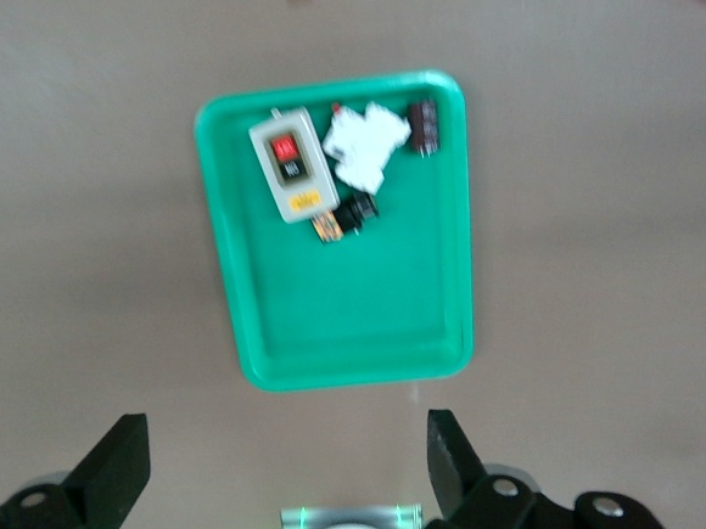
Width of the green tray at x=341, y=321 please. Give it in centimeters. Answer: 26.4
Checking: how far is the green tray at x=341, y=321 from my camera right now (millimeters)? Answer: 549
